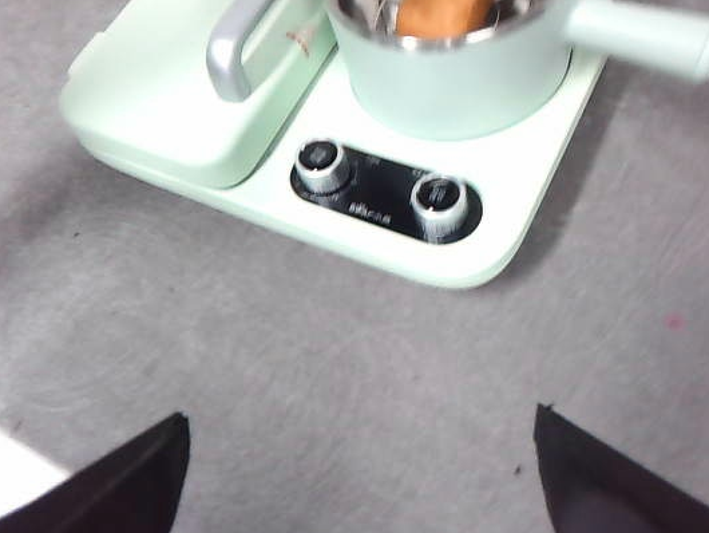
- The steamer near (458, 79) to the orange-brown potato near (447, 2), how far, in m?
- 0.050m
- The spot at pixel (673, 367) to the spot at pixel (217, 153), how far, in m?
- 0.313m
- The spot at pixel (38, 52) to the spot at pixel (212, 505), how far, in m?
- 0.498m
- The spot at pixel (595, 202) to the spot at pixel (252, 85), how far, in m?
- 0.247m
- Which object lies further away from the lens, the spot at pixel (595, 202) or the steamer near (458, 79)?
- the spot at pixel (595, 202)
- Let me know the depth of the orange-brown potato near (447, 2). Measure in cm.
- 36.2cm
